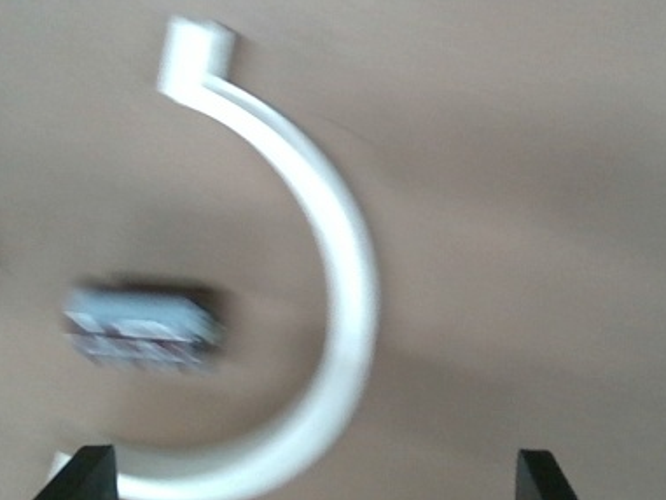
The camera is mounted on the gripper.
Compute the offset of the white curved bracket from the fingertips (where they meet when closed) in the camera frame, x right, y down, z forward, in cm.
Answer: (-4.8, 3.4, 9.8)
